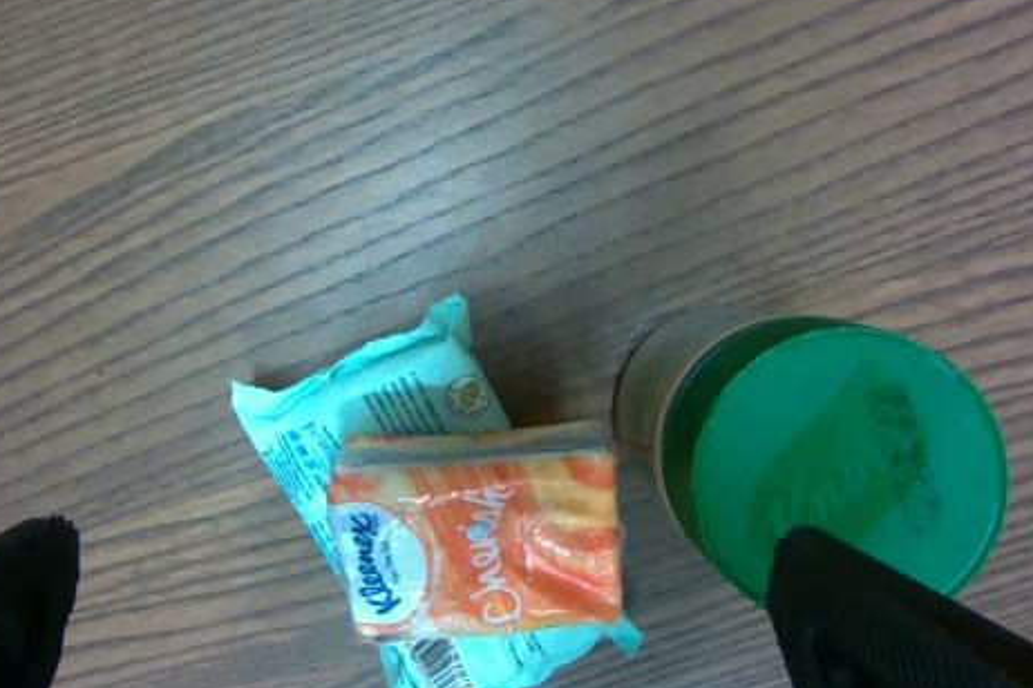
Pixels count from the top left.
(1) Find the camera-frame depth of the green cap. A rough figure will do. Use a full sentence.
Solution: The camera's distance to the green cap comes out to 15 centimetres.
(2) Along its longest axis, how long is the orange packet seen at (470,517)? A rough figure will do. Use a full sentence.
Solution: The longest side of the orange packet seen at (470,517) is approximately 7 centimetres.
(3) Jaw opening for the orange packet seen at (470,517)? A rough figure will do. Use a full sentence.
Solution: Width-wise, the orange packet seen at (470,517) comes in at 5 centimetres.
